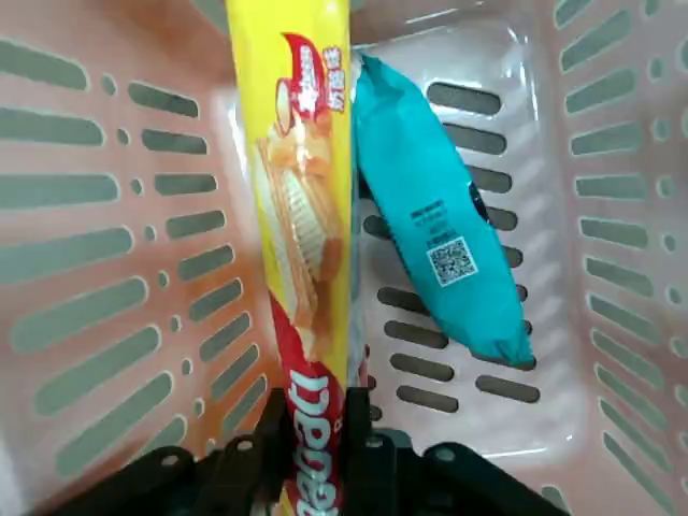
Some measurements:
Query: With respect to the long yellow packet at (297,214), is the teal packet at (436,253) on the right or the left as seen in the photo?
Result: Right
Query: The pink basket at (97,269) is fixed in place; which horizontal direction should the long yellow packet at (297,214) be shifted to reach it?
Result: Left
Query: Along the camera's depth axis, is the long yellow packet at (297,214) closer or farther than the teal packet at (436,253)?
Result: Closer
